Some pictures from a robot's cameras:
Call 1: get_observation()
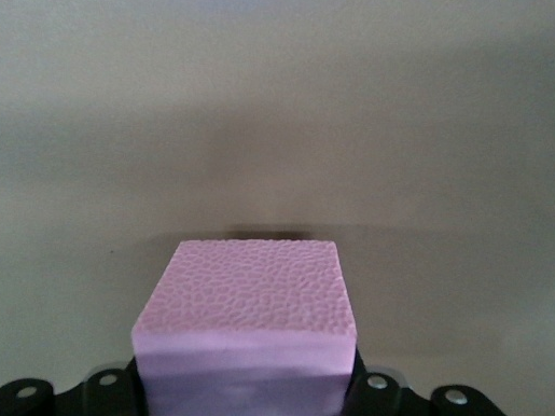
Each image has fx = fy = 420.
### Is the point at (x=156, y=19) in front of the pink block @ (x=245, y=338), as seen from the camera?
no

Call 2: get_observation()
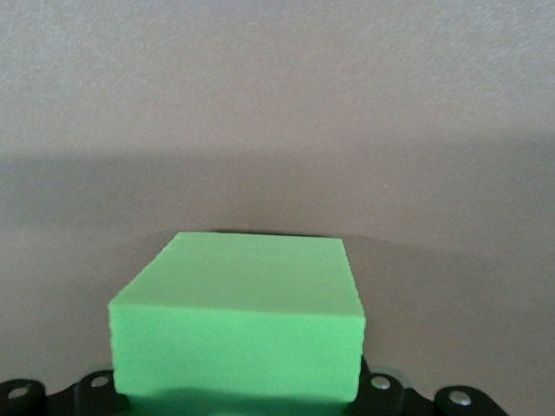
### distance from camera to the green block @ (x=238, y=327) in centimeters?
9.8 centimeters

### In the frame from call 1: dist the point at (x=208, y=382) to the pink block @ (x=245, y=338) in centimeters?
1.7 centimeters

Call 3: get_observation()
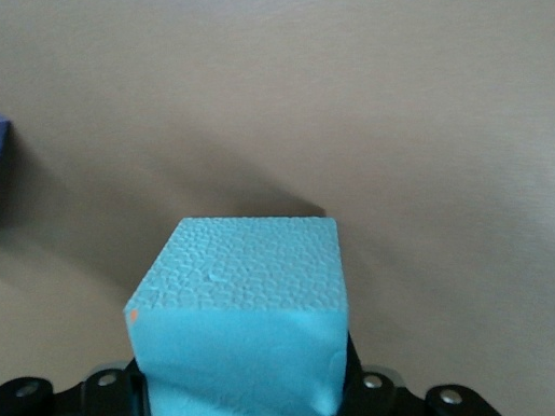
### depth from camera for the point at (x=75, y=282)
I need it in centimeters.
19.0 centimeters

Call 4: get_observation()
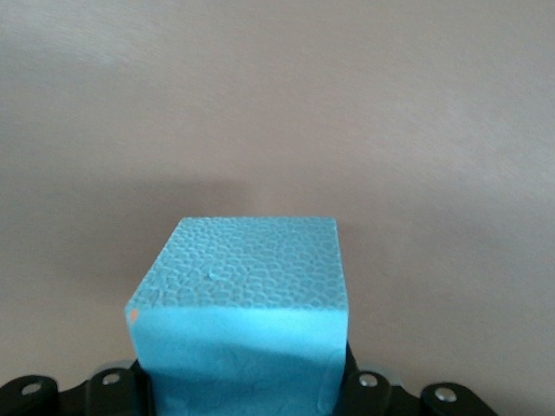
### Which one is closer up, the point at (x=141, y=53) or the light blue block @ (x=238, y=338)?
the light blue block @ (x=238, y=338)

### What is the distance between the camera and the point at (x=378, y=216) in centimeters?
24.0 centimeters

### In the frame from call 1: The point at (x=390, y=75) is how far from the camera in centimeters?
15.2 centimeters

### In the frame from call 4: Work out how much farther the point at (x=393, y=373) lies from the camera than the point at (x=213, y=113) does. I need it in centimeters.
3.5 centimeters

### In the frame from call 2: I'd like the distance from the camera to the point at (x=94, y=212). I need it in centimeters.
16.7 centimeters

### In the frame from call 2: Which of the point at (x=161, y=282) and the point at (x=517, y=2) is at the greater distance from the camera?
the point at (x=517, y=2)

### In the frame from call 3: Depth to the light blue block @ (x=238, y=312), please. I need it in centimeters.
11.0 centimeters

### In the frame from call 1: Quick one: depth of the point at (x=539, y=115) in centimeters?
15.7 centimeters

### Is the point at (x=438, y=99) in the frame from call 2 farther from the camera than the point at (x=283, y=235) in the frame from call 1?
no

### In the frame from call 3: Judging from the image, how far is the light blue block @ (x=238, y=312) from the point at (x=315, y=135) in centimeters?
7.4 centimeters

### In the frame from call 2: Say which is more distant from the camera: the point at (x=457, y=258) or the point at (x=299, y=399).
the point at (x=457, y=258)

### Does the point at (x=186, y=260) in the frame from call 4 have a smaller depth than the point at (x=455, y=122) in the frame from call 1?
yes

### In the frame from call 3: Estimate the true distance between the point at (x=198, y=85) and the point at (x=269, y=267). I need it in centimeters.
7.3 centimeters

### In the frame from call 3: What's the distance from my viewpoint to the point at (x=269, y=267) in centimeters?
12.8 centimeters

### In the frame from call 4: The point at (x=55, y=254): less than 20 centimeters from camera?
no

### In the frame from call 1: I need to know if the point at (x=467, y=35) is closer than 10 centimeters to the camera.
no

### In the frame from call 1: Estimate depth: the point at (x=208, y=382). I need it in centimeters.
11.3 centimeters

